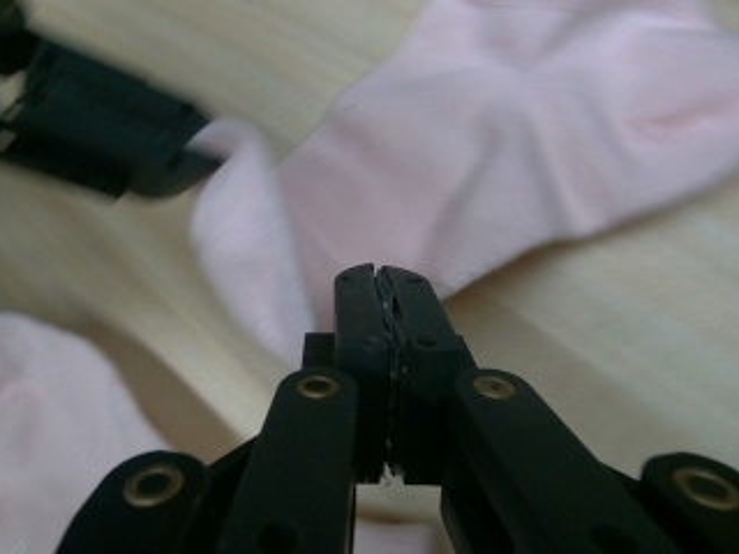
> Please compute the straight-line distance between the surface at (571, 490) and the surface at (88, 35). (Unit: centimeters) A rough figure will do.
21 cm
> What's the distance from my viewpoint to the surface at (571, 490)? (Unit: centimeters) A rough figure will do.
5 cm
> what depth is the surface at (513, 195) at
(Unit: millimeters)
127 mm
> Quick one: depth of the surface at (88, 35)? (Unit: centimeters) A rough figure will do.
18 cm
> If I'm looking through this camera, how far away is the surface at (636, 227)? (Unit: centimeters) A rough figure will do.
13 cm
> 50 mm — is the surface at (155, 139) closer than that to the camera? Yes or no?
no
